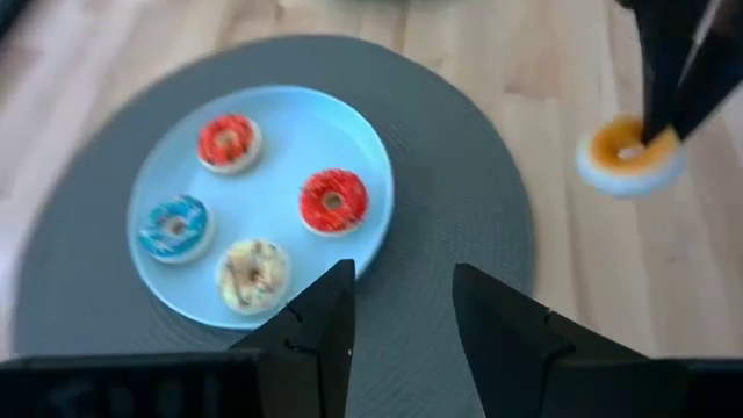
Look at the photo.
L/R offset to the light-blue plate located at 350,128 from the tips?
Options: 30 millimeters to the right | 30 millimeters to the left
30 millimeters to the left
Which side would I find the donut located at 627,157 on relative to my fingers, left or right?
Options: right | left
right
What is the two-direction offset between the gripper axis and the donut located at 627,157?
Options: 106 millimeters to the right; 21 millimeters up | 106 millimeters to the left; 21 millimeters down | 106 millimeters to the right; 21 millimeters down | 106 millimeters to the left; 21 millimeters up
106 millimeters to the right; 21 millimeters up
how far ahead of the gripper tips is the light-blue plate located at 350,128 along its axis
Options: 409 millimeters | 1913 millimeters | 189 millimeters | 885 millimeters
189 millimeters
